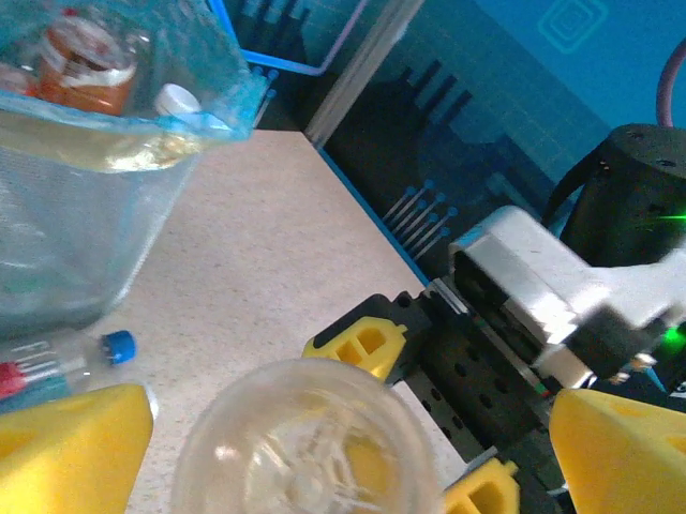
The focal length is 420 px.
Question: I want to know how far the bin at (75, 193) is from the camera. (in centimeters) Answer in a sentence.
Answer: From the lens, the bin at (75, 193) is about 24.6 cm away.

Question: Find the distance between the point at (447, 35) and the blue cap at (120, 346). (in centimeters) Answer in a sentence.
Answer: Going straight from the point at (447, 35) to the blue cap at (120, 346) covers 72.3 cm.

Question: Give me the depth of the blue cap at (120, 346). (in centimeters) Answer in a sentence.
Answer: The distance between the lens and the blue cap at (120, 346) is 38.7 cm.

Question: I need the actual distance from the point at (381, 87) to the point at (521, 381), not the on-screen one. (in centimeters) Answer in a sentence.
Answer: The distance separating the point at (381, 87) and the point at (521, 381) is roughly 79.2 cm.

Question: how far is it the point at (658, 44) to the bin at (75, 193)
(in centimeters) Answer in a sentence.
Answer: From the point at (658, 44) to the bin at (75, 193) it is 73.5 cm.

